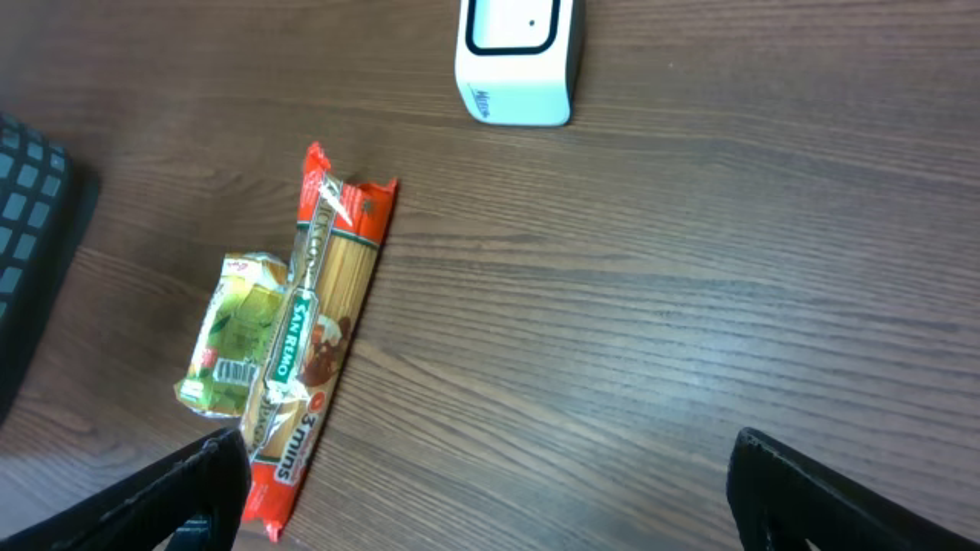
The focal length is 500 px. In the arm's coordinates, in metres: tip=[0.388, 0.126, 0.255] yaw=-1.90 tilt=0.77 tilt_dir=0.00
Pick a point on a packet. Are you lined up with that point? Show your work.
Packet: pixel (247, 299)
Going straight down, the gripper lands at: (603, 432)
Gap right in the picture ≈ -0.279 m
Gap up in the picture ≈ 0.102 m
Picture right, in the arm's axes = (cos(yaw), sin(yaw)) = (cos(-1.90), sin(-1.90)) = (-0.323, -0.946)
Picture up, in the arm's axes = (-sin(yaw), cos(yaw)) = (0.946, -0.323)
Move = gap right × picture right + gap up × picture up = -0.279 × (-0.323, -0.946) + 0.102 × (0.946, -0.323) = (0.187, 0.231) m
Target = tip + move = (0.388, 0.126) + (0.187, 0.231) = (0.575, 0.357) m
Length of the move = √(0.187² + 0.231²) = 0.297 m
Lined up (within 0.02 m)? 0.297 ≥ 0.02, so no
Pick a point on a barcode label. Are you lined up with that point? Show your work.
Barcode label: pixel (233, 372)
Going straight down, the gripper lands at: (603, 432)
Gap right in the picture ≈ -0.285 m
Gap up in the picture ≈ 0.042 m
Picture right, in the arm's axes = (cos(yaw), sin(yaw)) = (cos(-1.90), sin(-1.90)) = (-0.323, -0.946)
Picture up, in the arm's axes = (-sin(yaw), cos(yaw)) = (0.946, -0.323)
Move = gap right × picture right + gap up × picture up = -0.285 × (-0.323, -0.946) + 0.042 × (0.946, -0.323) = (0.132, 0.256) m
Target = tip + move = (0.388, 0.126) + (0.132, 0.256) = (0.520, 0.382) m
Length of the move = √(0.132² + 0.256²) = 0.288 m
Lined up (within 0.02 m)? 0.288 ≥ 0.02, so no
